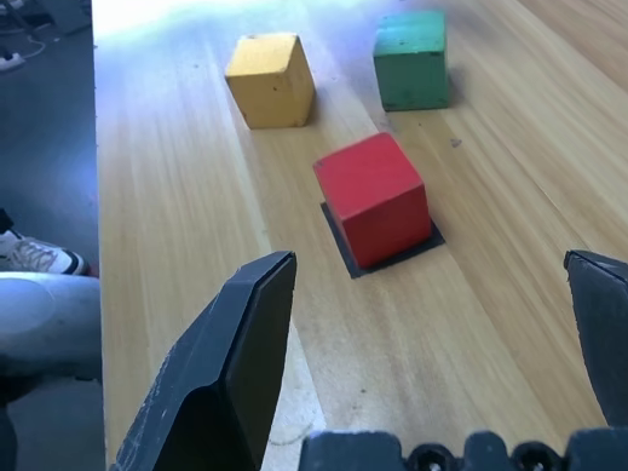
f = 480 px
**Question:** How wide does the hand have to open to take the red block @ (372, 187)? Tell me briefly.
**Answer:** Around 41 millimetres, I'd say.

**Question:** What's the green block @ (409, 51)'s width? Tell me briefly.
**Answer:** About 40 millimetres across.

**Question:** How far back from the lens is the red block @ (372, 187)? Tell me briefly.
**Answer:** 207 millimetres from the camera.

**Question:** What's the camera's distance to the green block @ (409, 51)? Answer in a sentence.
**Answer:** I'd say 260 millimetres.

